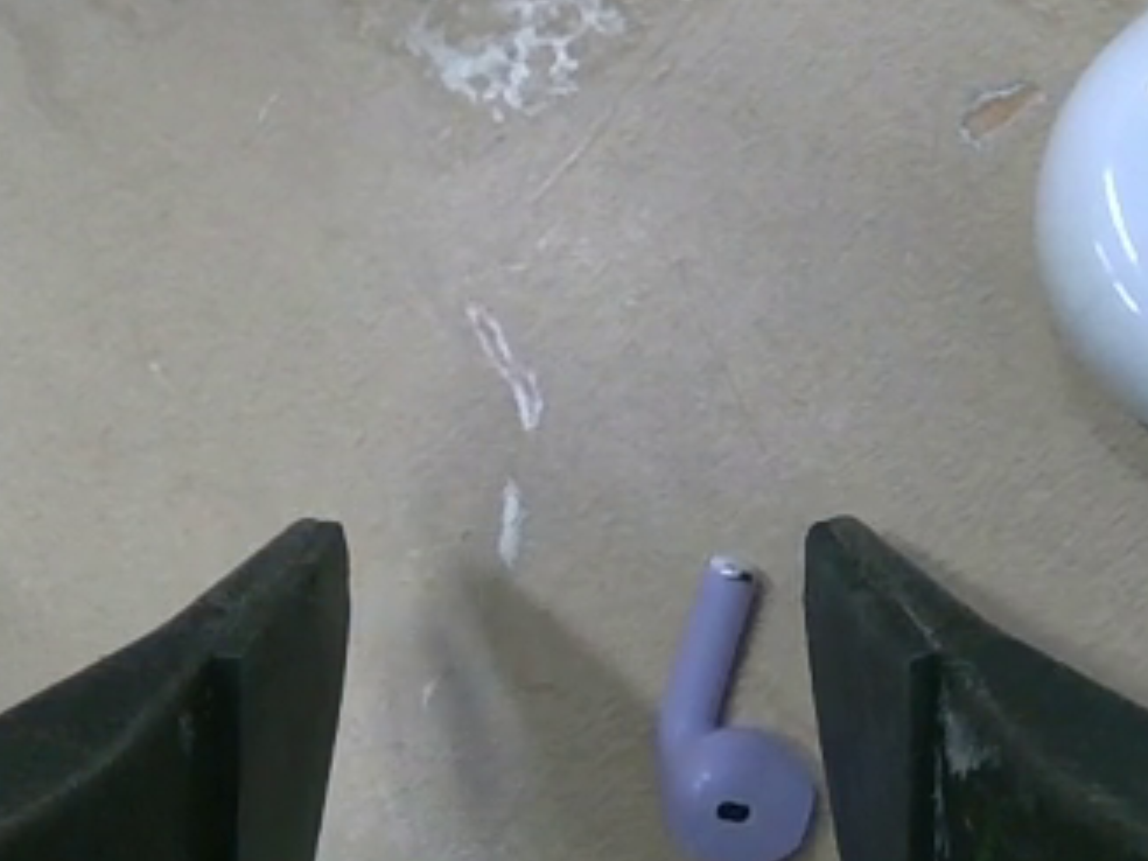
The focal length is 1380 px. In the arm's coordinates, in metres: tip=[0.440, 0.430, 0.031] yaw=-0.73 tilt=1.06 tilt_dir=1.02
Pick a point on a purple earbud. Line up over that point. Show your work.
Purple earbud: pixel (740, 785)
Going straight down, the gripper lands at: (610, 550)
Gap right in the image ≈ 0.016 m
Gap up in the image ≈ -0.026 m
Image right, in the arm's axes = (cos(yaw), sin(yaw)) = (cos(-0.73), sin(-0.73)) = (0.745, -0.667)
Image up, in the arm's axes = (-sin(yaw), cos(yaw)) = (0.667, 0.745)
Move = gap right × image right + gap up × image up = 0.016 × (0.745, -0.667) + (-0.026) × (0.667, 0.745) = (-0.005, -0.030) m
New position = tip + move = (0.440, 0.430) + (-0.005, -0.030) = (0.435, 0.400) m
Distance to move = √((-0.005)² + (-0.030)²) = 0.030 m
Lined up already (within 0.02 m)? 0.030 ≥ 0.02, so no
